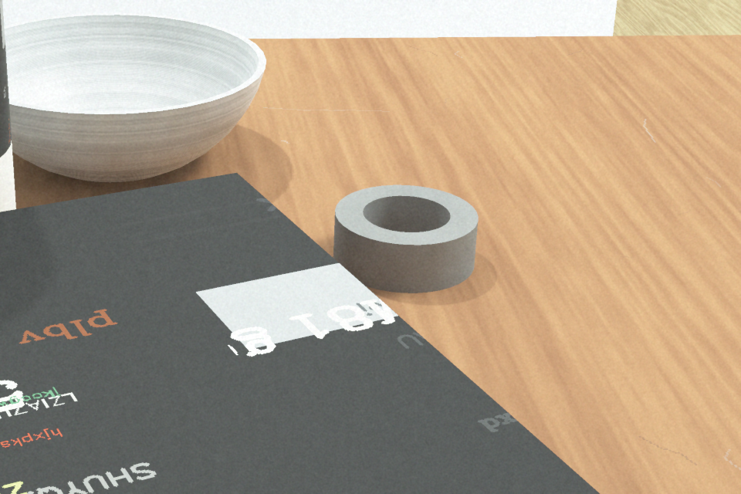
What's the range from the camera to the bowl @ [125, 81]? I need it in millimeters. 657
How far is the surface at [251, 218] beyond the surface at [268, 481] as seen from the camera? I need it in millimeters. 136
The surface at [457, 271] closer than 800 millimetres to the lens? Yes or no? yes
